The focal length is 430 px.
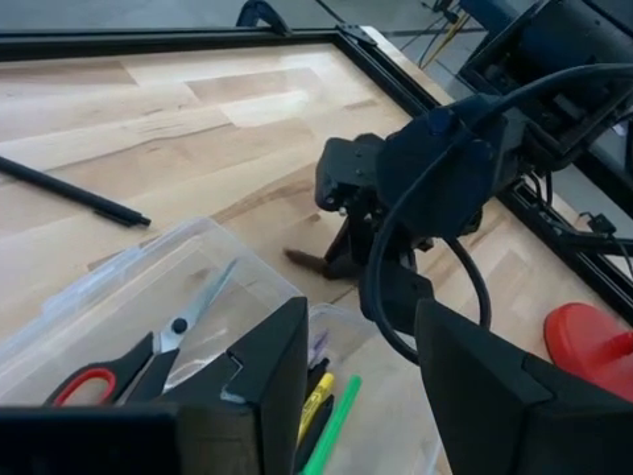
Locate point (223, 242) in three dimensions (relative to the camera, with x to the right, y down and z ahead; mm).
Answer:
(-83, 4, 385)

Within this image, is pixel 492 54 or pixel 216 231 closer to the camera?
pixel 492 54

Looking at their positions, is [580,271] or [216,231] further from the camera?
[580,271]

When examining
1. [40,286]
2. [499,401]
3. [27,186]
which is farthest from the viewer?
[27,186]

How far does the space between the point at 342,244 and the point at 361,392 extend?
12.8cm

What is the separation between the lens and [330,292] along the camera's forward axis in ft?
1.32

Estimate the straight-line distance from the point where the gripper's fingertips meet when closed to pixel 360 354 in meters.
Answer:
0.28

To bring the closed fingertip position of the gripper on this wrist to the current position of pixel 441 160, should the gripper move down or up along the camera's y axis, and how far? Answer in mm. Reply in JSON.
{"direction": "up", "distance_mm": 61}

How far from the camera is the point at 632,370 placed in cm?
48.9

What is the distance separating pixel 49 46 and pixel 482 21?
0.92 metres

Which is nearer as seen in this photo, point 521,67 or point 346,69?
point 521,67

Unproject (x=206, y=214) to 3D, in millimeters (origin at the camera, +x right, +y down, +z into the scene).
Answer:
(-102, -21, 398)

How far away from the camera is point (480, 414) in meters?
0.07

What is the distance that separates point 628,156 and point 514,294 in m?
0.61

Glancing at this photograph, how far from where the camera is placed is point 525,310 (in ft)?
1.71

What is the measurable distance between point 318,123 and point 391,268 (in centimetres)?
31.3

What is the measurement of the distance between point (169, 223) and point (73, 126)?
5.20 inches

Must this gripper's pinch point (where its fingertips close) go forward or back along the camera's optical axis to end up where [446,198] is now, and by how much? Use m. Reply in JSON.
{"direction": "forward", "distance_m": 0.121}

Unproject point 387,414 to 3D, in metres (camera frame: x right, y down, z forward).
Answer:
(0.058, 0.146, 0.347)

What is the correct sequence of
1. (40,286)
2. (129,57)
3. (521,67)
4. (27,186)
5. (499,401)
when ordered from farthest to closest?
1. (129,57)
2. (27,186)
3. (40,286)
4. (521,67)
5. (499,401)

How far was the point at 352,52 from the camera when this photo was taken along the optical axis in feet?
2.45

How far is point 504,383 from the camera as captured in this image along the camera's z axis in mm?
63

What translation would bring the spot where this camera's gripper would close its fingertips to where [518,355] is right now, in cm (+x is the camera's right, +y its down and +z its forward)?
(2.3, 0.0, -3.7)

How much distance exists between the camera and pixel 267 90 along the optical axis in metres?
0.57

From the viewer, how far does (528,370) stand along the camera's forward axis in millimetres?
67

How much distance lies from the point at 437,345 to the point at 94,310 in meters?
0.28

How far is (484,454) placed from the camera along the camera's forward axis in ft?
0.23
